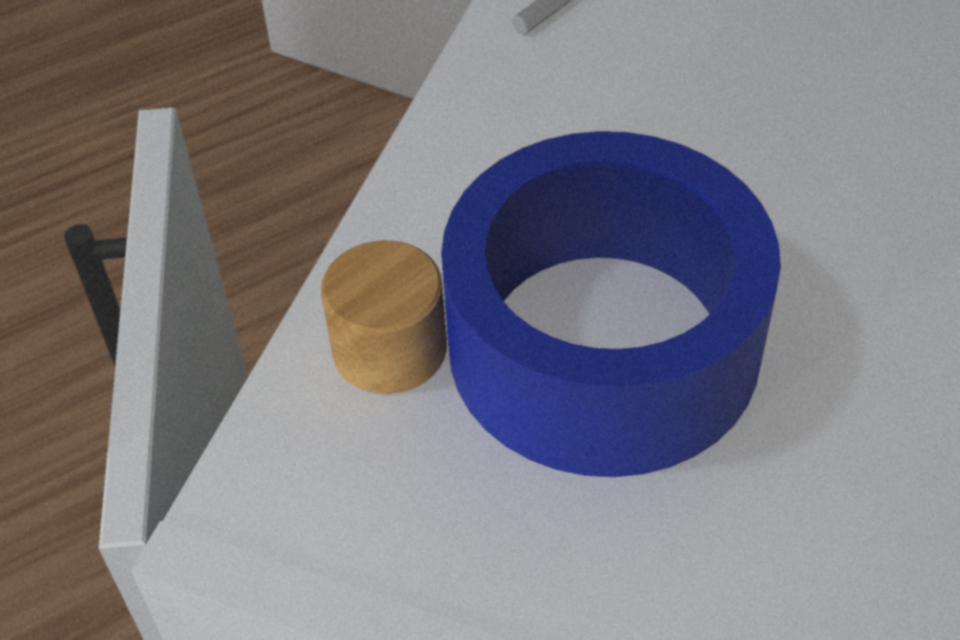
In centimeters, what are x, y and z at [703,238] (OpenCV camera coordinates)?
(7.2, -2.6, 45.2)

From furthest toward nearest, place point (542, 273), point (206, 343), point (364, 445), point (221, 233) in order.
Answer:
point (221, 233) > point (206, 343) > point (542, 273) > point (364, 445)

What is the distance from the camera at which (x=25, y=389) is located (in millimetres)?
706

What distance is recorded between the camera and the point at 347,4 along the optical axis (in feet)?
2.601

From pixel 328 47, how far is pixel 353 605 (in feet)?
1.607

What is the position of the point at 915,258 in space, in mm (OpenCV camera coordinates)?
(150, -21, 482)

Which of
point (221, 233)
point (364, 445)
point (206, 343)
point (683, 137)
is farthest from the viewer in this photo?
point (221, 233)

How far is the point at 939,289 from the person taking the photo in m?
0.474

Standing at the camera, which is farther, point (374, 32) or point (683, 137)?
point (374, 32)

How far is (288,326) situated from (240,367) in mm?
192

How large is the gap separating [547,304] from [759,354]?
80 millimetres

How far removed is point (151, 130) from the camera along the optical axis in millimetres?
533

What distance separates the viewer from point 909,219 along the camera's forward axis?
1.619 ft

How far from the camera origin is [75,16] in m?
0.887

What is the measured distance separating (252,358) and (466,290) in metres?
0.318

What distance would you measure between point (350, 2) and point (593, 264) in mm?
363

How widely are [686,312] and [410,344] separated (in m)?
0.098

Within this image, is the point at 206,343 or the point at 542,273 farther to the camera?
the point at 206,343

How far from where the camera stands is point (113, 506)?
16.94 inches

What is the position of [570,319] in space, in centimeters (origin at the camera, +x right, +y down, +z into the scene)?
(3.0, 0.0, 47.0)

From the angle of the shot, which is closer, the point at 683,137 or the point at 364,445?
the point at 364,445

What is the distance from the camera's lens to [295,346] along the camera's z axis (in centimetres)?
46.7

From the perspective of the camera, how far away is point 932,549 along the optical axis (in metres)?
0.413
